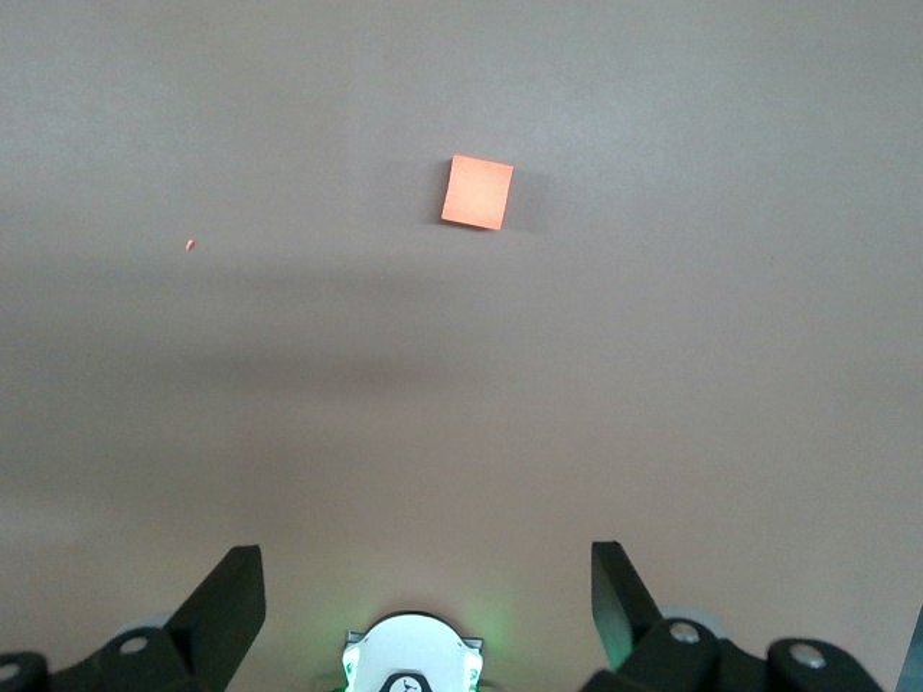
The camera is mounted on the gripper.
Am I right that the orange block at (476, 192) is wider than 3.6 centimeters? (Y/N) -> Y
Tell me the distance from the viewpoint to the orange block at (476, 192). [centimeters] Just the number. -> 56.2
